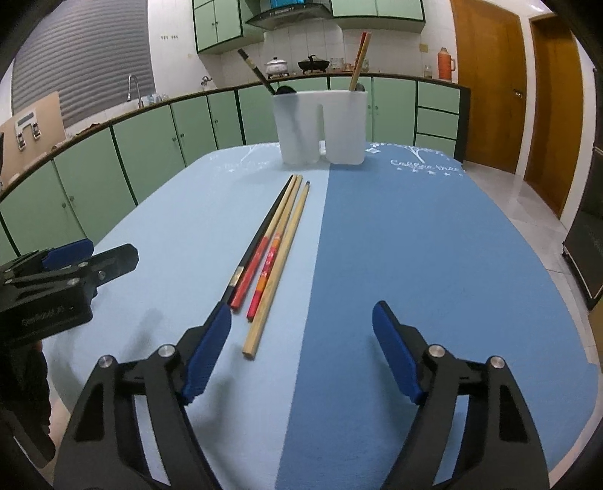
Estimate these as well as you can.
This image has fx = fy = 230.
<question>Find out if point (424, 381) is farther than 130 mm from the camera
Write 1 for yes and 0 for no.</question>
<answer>0</answer>
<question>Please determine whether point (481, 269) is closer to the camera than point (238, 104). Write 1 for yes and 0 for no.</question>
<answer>1</answer>
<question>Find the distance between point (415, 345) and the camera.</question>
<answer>roughly 74 mm</answer>
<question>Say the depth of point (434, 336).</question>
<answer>roughly 121 mm</answer>
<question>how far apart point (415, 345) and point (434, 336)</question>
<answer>roughly 64 mm</answer>
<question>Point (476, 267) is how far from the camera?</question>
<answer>roughly 160 mm</answer>
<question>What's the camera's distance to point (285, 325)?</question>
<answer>roughly 141 mm</answer>
